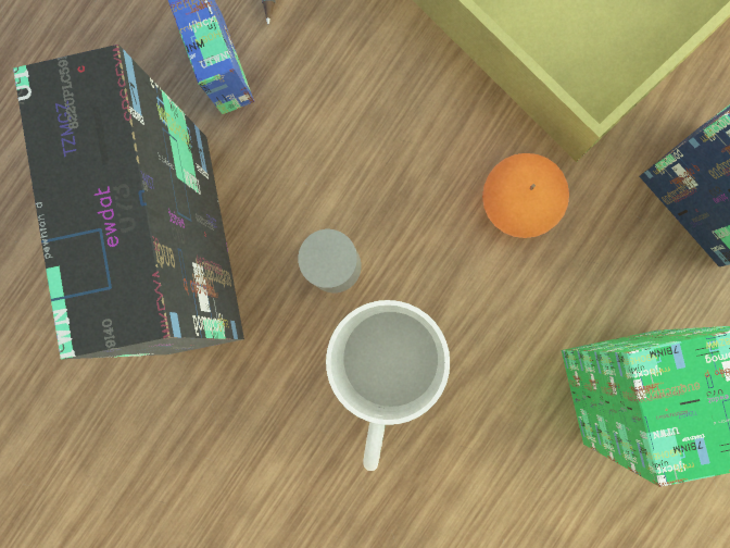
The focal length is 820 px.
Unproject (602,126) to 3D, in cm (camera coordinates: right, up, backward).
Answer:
(16.0, 9.9, -56.0)

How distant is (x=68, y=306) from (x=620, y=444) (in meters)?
0.329

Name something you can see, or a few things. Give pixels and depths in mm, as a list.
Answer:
- cylinder (329,261): 578 mm
- box (124,211): 438 mm

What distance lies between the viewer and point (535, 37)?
64.1 cm

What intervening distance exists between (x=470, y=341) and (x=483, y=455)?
85 millimetres

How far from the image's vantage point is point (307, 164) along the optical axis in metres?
0.644

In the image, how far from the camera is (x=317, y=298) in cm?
63.5

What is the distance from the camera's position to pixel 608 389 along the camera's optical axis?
49.8cm

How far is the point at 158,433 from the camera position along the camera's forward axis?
0.632m

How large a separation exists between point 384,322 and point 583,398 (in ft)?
0.506

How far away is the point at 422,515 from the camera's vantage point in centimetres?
61.7

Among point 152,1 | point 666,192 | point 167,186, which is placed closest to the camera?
point 167,186

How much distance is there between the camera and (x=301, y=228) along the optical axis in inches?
25.21

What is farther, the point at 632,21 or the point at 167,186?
the point at 632,21

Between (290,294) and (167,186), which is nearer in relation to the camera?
(167,186)

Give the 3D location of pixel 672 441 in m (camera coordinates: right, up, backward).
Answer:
(0.160, -0.087, -0.434)

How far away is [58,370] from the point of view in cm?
64.0

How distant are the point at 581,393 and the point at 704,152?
0.592ft
